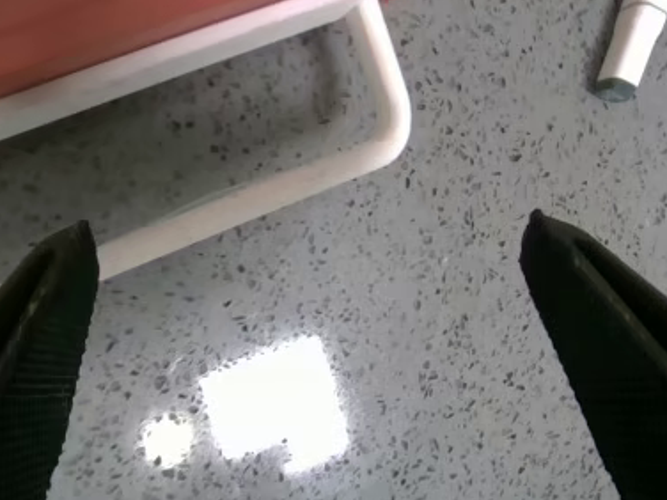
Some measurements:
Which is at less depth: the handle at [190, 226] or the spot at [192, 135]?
the handle at [190, 226]
